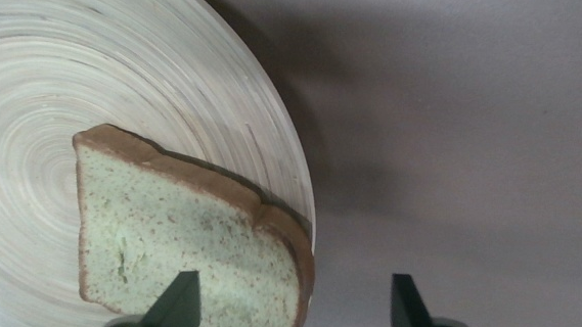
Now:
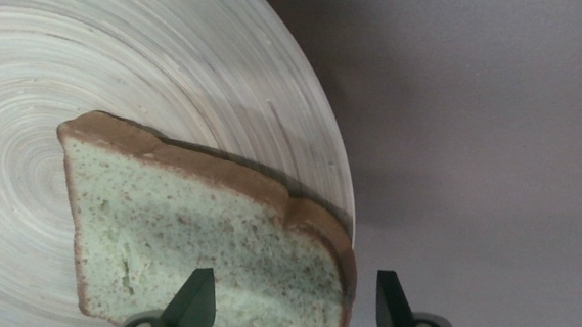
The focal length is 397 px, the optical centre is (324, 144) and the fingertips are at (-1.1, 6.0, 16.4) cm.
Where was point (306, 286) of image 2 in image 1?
[270, 279]
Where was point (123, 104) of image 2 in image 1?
[128, 119]
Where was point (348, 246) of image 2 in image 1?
[306, 247]
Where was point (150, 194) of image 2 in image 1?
[146, 196]
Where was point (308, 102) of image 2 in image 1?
[277, 126]
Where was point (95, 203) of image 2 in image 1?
[99, 202]
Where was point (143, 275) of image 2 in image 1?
[136, 265]
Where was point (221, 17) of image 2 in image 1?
[210, 56]
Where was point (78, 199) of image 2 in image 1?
[85, 198]
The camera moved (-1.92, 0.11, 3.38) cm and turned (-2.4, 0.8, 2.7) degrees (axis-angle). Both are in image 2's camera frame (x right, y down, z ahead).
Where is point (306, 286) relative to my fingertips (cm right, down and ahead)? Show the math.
Match in image 1: (270, 279)
Lens distortion: small
Corrected for the turn = (270, 279) rotated by (2.4, -0.8, -2.7) degrees = (271, 263)
Shift in x = 271 - 306 = -35 px
Pixels from centre = 271 - 324 = -53 px
Depth = (focal length · move right - pixels from centre · move ahead) / shift = (397 · (-1.92) - (-53) · 3.38) / (-35) = (-762.24 - (-179.14)) / (-35) = -583.1 / (-35) = 16.7 cm
Right of the camera = (x - centre x) · depth / focal length = (306 - 324) · 16.7 / 397 = -0.8 cm
Down from the camera = (y - centre y) · depth / focal length = (286 - 144) · 16.7 / 397 = 6.0 cm
From the fingertips = (right, down, depth) - fingertips = (-0.8, 6.0, 16.7) - (-1.1, 6.0, 16.4) = (0.3, 0.0, 0.3) cm
If I closed now, would that point be between the fingertips? yes
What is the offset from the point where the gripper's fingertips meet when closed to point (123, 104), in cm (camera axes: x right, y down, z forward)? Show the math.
Match in image 1: (128, 119)
Lens distortion: small
Corrected for the turn = (128, 119) rotated by (2.4, -0.8, -2.7) degrees = (119, 112)
Shift in y = 112 - 104 = 8 px, too small to triangulate
Depth by eye ≈ 18.4 cm
Right of the camera = (x - centre x) · depth / focal length = (123 - 324) · 18.4 / 397 = -9.3 cm
Down from the camera = (y - centre y) · depth / focal length = (104 - 144) · 18.4 / 397 = -1.9 cm
From the fingertips = (right, down, depth) - fingertips = (-9.3, -1.9, 18.4) - (-1.1, 6.0, 16.4) = (-8.2, -7.9, 2.0) cm
If I closed now, would that point be between the fingertips? no
